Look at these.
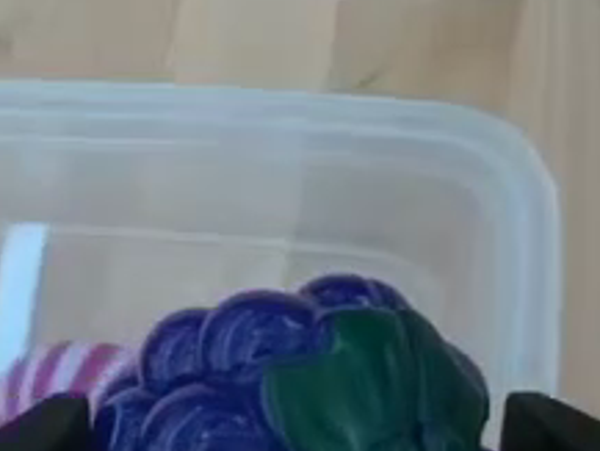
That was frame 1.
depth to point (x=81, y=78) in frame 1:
26 cm
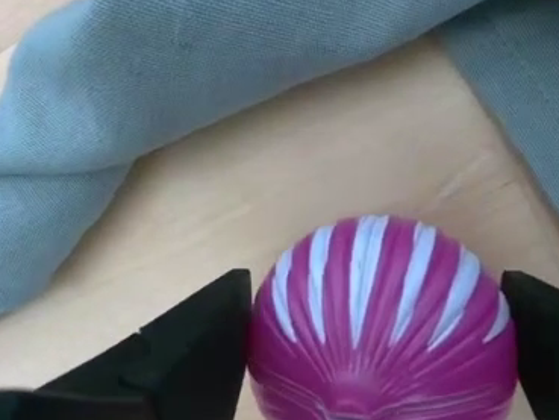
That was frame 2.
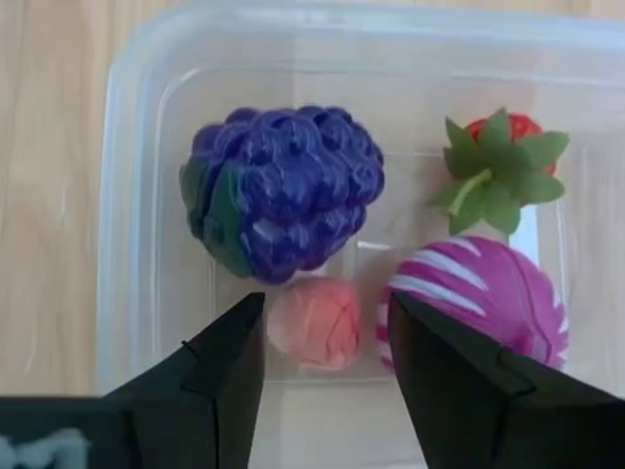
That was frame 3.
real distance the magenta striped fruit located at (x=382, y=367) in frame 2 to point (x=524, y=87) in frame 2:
7 cm
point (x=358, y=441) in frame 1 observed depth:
9 cm
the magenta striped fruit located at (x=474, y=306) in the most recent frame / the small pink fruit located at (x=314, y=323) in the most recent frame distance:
4 cm
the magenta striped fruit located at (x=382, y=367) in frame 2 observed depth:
8 cm
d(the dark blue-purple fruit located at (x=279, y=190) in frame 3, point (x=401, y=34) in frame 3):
10 cm
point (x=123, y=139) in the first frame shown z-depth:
21 cm
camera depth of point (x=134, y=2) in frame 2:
9 cm
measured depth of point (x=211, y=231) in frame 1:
24 cm
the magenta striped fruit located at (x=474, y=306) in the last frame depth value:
11 cm
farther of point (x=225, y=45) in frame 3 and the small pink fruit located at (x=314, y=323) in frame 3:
point (x=225, y=45) in frame 3
